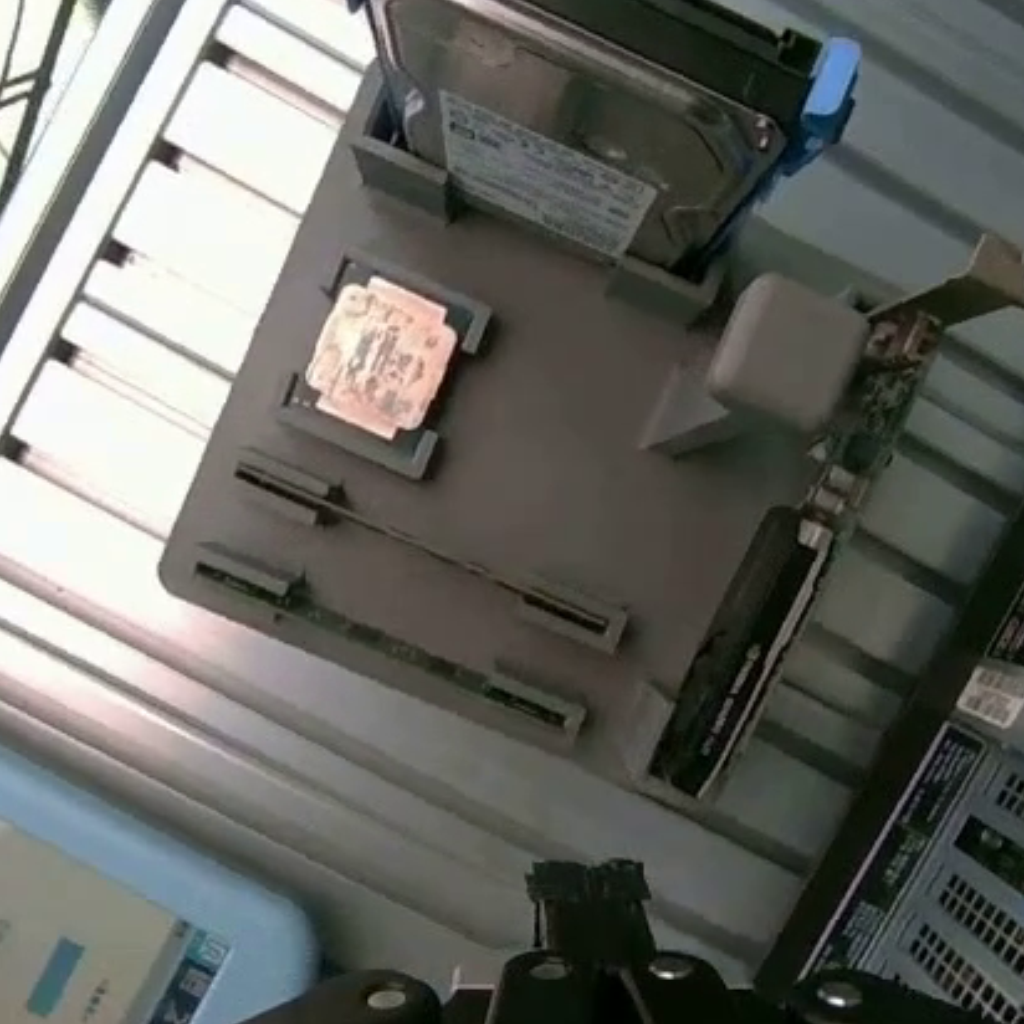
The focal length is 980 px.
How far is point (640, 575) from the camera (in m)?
0.35
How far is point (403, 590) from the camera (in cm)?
35.1
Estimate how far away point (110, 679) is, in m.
0.36
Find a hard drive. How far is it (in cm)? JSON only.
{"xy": [602, 108], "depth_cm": 22.2}
